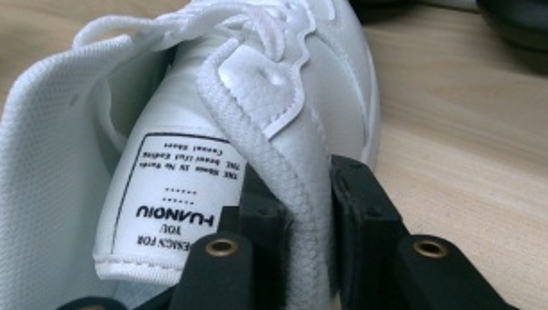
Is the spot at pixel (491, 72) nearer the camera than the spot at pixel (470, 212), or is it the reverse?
the spot at pixel (470, 212)
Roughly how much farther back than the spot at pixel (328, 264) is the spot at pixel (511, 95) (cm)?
10.9 centimetres
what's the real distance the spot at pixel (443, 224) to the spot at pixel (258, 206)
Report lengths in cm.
11.3 centimetres
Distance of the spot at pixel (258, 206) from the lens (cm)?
7.8 centimetres
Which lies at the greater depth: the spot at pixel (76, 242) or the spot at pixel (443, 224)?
the spot at pixel (443, 224)
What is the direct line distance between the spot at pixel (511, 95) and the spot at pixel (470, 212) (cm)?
7.1 centimetres
